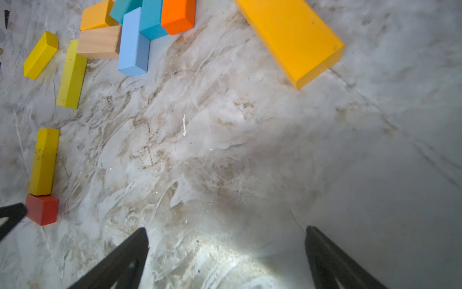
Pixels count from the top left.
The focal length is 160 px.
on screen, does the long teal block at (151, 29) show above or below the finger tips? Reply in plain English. In the picture, the long teal block at (151, 29) is above the finger tips.
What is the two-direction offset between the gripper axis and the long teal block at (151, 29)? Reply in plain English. The in-plane displacement from the gripper axis to the long teal block at (151, 29) amounts to 3.1 in to the left and 4.4 in up.
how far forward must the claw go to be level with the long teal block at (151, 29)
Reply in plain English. The gripper's remaining advance to be level with the long teal block at (151, 29) is 5.1 in.
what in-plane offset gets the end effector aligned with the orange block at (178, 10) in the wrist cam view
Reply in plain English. For the TCP to aim directly at the orange block at (178, 10), the required in-plane correction is 1.8 in to the left and 4.8 in up.
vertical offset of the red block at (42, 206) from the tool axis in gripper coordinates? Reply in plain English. The up/down offset of the red block at (42, 206) from the tool axis, in the end effector's frame, is 2.9 in down.
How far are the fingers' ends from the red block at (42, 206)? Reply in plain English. Straight-line range from the fingertips to the red block at (42, 206): 10.6 in.
